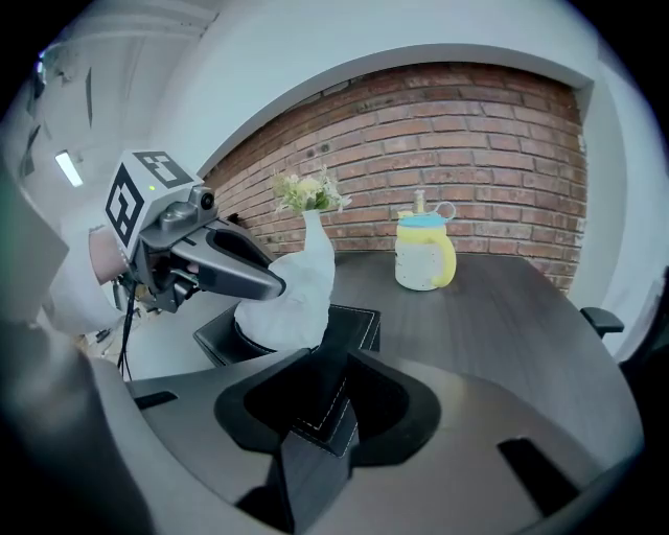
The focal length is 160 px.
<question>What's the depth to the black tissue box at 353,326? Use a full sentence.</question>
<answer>Relative to the camera, the black tissue box at 353,326 sits at a depth of 14.7 cm.</answer>
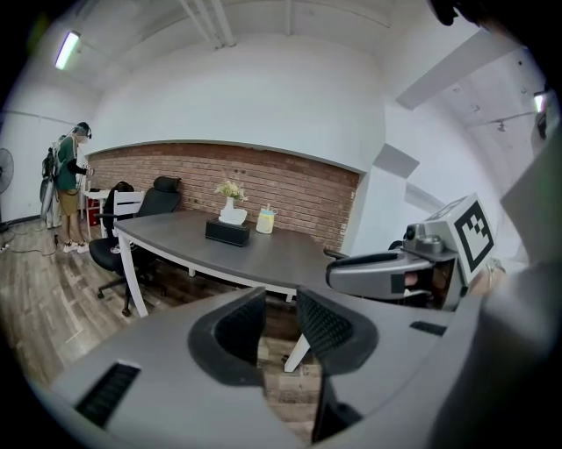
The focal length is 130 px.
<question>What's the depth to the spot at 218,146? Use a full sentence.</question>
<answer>Relative to the camera, the spot at 218,146 sits at a depth of 111.7 cm.</answer>
